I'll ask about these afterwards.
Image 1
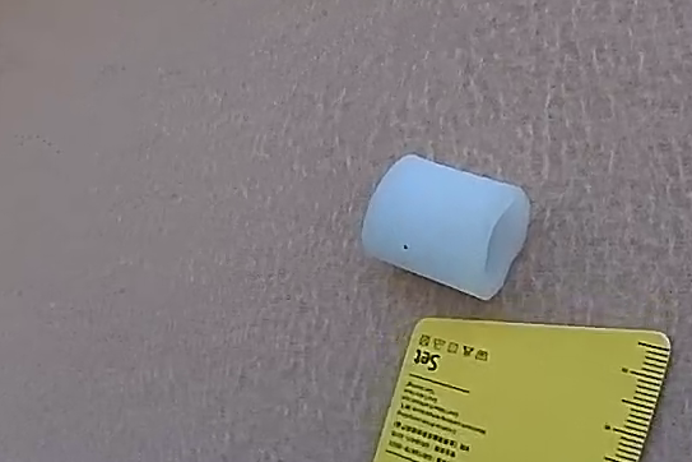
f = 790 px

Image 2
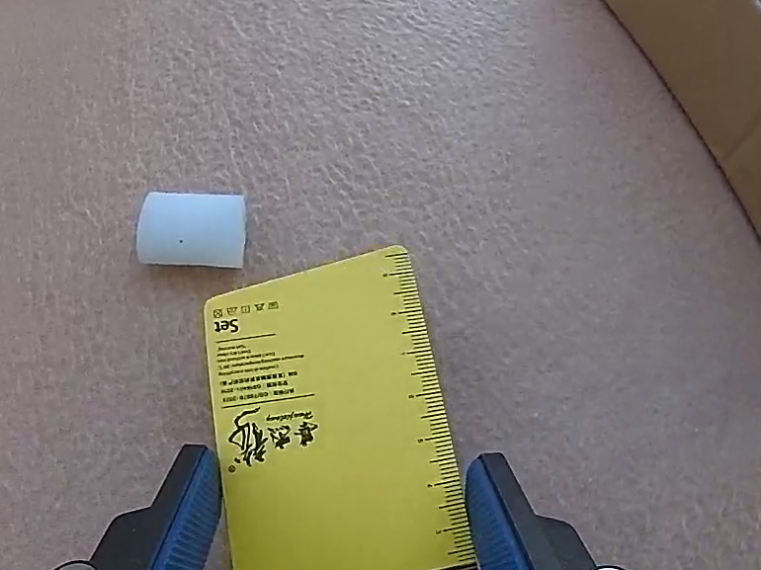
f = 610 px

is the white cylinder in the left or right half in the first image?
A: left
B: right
B
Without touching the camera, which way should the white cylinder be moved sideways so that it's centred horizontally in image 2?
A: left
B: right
B
